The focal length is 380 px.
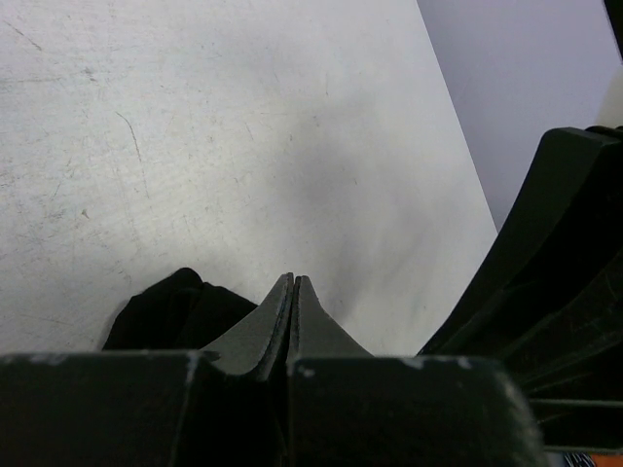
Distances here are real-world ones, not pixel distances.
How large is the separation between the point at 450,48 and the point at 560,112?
19.8cm

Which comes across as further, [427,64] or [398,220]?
[427,64]

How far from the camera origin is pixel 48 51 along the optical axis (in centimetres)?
13.1

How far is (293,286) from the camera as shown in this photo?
129 millimetres

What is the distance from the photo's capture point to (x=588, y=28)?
527 mm

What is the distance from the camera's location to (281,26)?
25.1cm

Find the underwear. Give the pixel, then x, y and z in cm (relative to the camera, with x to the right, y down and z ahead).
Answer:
(163, 309), at (-5.2, 2.6, 13.6)

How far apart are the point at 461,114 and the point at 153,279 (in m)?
0.641

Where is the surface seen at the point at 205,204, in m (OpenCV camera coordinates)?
(-0.046, -0.015, 0.170)

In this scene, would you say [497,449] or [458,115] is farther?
[458,115]

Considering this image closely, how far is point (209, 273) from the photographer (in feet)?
0.537

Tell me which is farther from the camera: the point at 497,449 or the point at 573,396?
the point at 573,396

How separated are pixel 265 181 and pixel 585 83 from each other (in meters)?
0.585

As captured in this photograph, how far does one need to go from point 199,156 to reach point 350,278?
0.126 meters

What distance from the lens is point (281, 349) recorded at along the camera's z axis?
78 millimetres

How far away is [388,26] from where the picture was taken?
0.423 m

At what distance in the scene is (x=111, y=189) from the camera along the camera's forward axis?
0.452 feet

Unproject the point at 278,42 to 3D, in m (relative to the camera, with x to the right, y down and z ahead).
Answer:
(-0.020, -0.125, 0.244)
